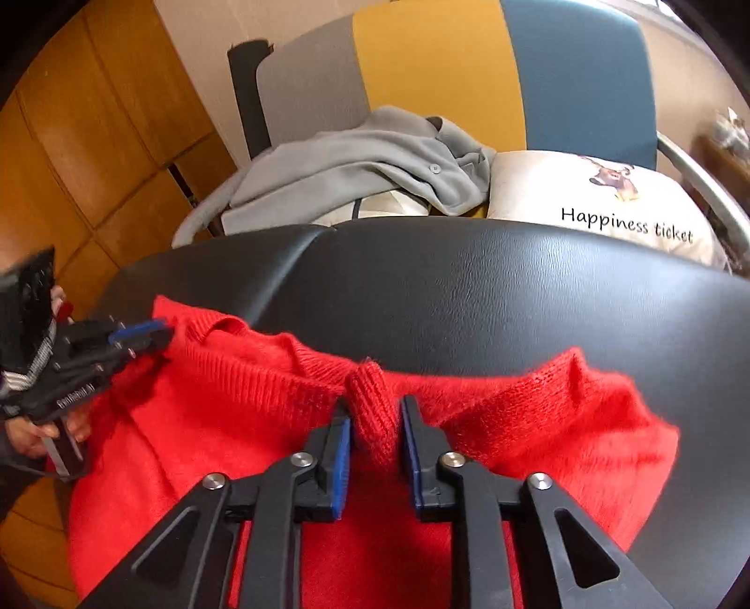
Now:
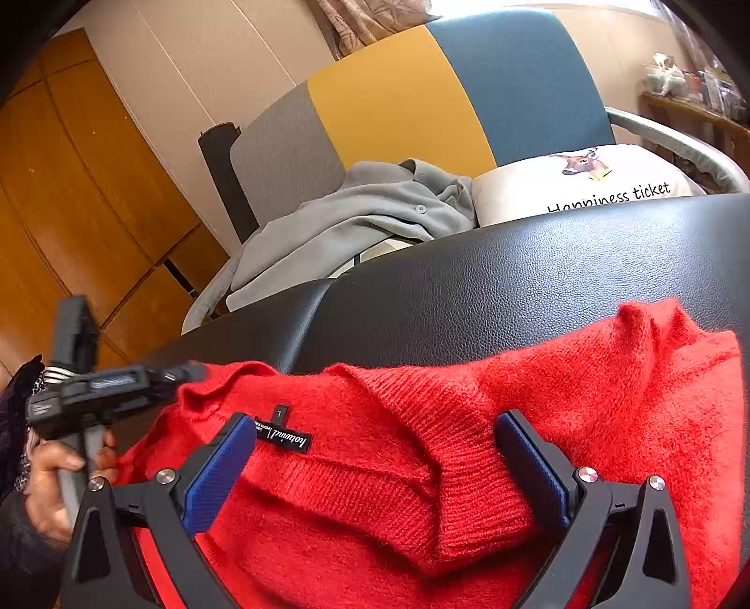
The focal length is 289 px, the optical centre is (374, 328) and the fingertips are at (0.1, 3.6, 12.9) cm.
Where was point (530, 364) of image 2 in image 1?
[455, 397]
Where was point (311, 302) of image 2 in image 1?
[295, 248]
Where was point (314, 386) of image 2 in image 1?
[263, 351]
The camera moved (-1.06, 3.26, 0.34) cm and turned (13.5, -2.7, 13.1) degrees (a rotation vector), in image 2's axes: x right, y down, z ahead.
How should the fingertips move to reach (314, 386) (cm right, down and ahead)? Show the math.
Same point in image 1: (263, 351)
Lens distortion: small
Without the rotation = (263, 351) rotated by (-13.5, 2.7, -13.1) degrees = (289, 445)
Parallax in y = 445 − 386 = 59 px
Pixels from centre = 445 − 328 = 117 px
Depth = (focal length × move down − pixels from centre × move ahead) / parallax = (289 × 3.26 − 117 × 0.34) / 59 = (942.14 − 39.78) / 59 = 902.36 / 59 = 15.3 cm
Right of the camera ≈ -3.3 cm
Down from the camera ≈ 3.2 cm
From the fingertips = (right, down, depth) − fingertips = (-3.3, 3.2, 15.3) − (0.1, 3.6, 12.9) = (-3.4, -0.4, 2.4) cm
Between the fingers? no
